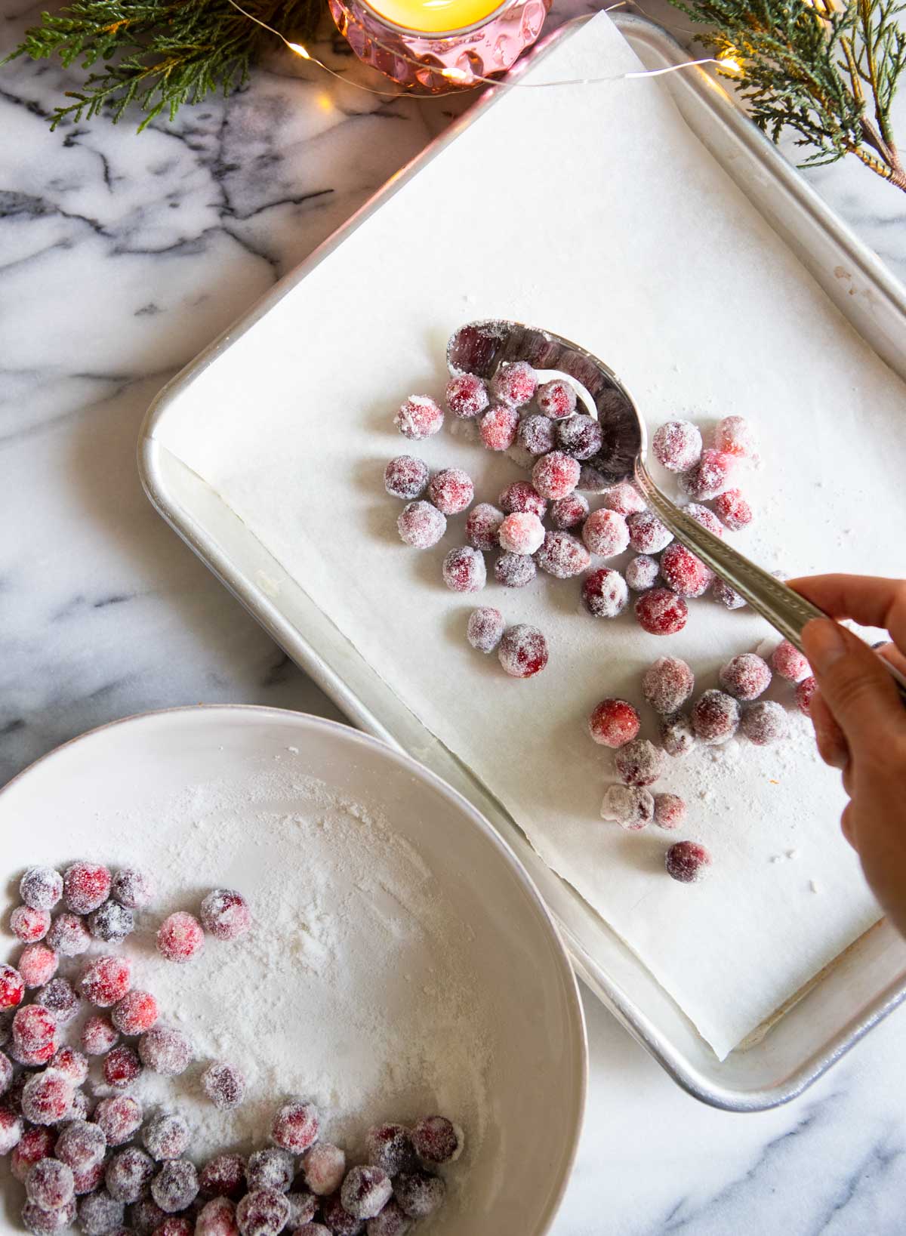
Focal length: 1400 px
**I'd like to know the width of the white parchment paper. Give it in mm.**
From the image, the width of the white parchment paper is estimated at 231 mm.

**Please estimate the real-world length of the white parchment paper, taking its longest visible dimension. Give it in mm.**
The estimate for the length of the white parchment paper is 350 mm.

